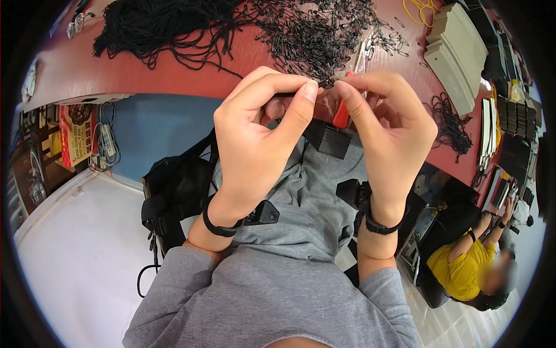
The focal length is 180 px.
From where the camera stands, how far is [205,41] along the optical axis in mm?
131

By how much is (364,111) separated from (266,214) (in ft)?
0.572

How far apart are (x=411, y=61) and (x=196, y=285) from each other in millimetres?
403

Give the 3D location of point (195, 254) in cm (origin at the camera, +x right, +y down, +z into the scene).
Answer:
(-12.7, 11.6, 23.1)

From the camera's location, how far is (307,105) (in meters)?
0.116

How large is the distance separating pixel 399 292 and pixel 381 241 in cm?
9.9

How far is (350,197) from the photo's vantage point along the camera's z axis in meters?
0.216

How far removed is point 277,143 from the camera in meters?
0.123

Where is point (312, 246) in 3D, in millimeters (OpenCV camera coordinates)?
(63, 129, 318)

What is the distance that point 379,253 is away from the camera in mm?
252

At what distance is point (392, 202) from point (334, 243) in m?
0.308

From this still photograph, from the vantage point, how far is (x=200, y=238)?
25.1 cm

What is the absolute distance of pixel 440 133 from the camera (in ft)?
0.589

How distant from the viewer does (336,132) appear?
0.178 m

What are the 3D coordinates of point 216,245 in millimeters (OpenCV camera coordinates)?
(-106, 113, 273)

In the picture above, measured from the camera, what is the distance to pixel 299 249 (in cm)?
30.3
